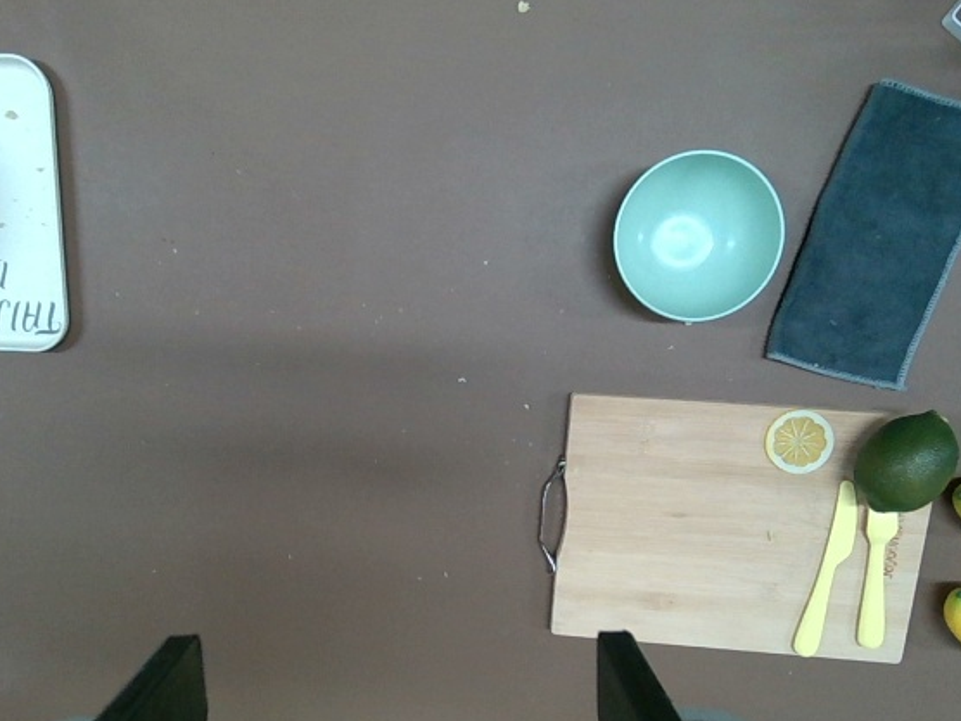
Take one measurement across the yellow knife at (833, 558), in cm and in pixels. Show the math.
True size ≈ 16.6 cm
Edges: (804, 656), (854, 489)
Size in the image = sqrt((854 - 804)^2 + (656 - 489)^2) = 174 px
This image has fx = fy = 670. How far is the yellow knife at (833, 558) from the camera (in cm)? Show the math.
Depth = focal length * true size / size in the image = 670 * 16.6 / 174 = 63.9 cm
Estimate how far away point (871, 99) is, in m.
0.542
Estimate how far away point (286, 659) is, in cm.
68.5
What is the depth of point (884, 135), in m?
0.547
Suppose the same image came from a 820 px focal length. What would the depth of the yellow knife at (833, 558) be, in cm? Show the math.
Depth = focal length * true size / size in the image = 820 * 16.6 / 174 = 78.2 cm
